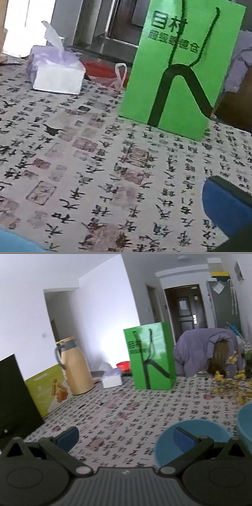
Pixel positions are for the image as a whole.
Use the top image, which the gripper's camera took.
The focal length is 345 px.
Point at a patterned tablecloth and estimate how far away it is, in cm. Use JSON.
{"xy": [89, 146], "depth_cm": 56.2}
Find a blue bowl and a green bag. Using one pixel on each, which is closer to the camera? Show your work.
Blue bowl: at (9, 250), depth ≈ 24.3 cm
Green bag: at (183, 59), depth ≈ 64.6 cm
Compare the depths: 24.3 < 64.6
Answer: blue bowl
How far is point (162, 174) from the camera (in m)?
0.531
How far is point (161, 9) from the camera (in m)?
0.632
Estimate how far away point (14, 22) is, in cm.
315.5
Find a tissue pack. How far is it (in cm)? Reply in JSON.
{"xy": [56, 69], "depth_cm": 71.5}
